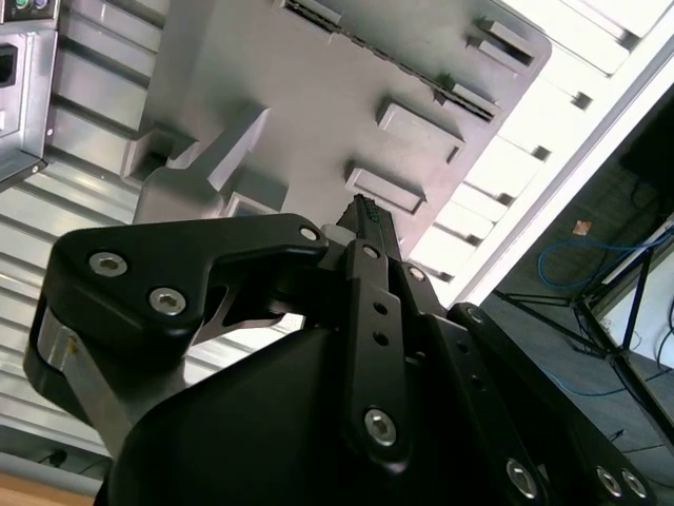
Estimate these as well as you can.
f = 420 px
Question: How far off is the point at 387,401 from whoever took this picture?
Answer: I'd estimate 7.1 cm.

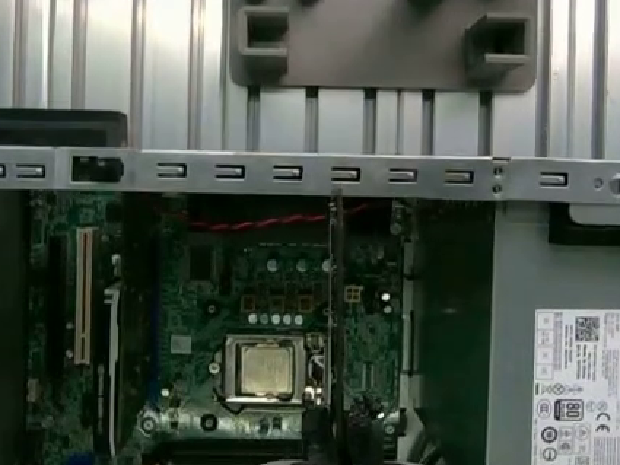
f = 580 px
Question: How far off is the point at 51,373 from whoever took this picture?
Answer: I'd estimate 37.6 cm.

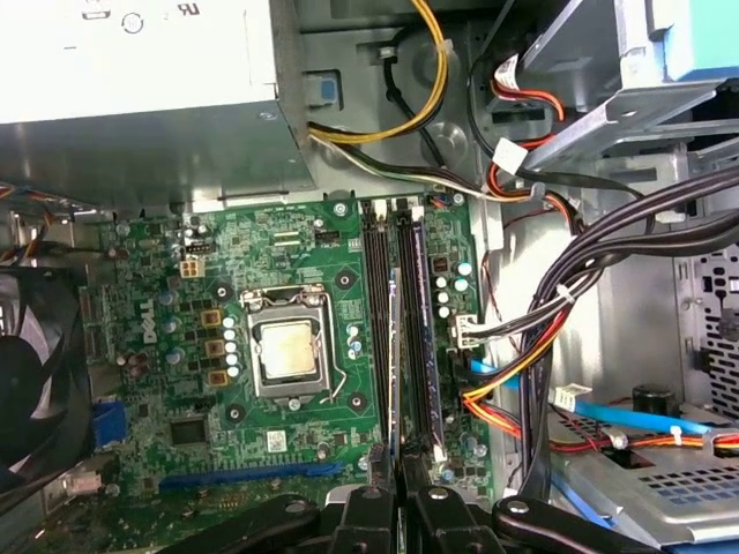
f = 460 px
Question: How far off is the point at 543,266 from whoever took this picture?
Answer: I'd estimate 30.3 cm.

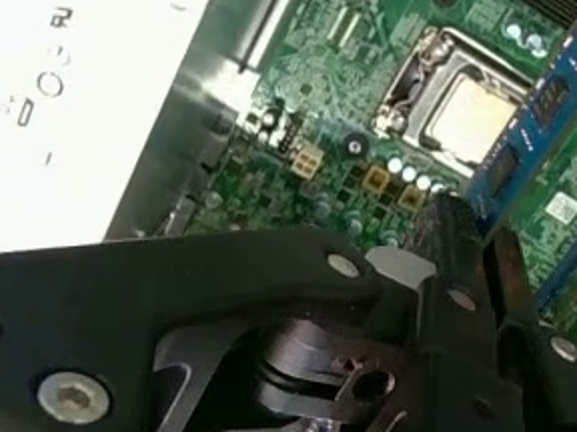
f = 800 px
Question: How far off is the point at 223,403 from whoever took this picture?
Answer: I'd estimate 11.1 cm.

